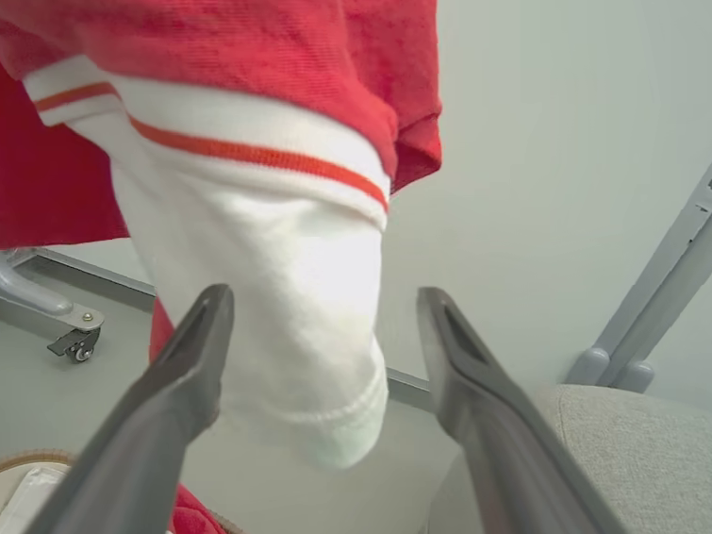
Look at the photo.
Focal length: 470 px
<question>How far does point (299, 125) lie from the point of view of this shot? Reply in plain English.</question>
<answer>Approximately 109 mm.</answer>
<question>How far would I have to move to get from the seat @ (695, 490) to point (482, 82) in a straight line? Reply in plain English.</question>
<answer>I'd say 454 mm.</answer>
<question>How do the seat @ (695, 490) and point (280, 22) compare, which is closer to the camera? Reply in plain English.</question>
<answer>Point (280, 22) is nearer the lens.</answer>
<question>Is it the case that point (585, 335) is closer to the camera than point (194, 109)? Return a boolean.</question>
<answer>False</answer>
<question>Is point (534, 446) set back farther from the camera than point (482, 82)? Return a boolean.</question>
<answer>False</answer>
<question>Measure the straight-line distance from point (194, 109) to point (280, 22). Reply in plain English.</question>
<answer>Approximately 29 mm.</answer>
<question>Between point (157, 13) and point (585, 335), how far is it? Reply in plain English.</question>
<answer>Roughly 726 mm in a straight line.</answer>
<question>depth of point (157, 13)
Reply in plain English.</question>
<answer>Roughly 92 mm.</answer>
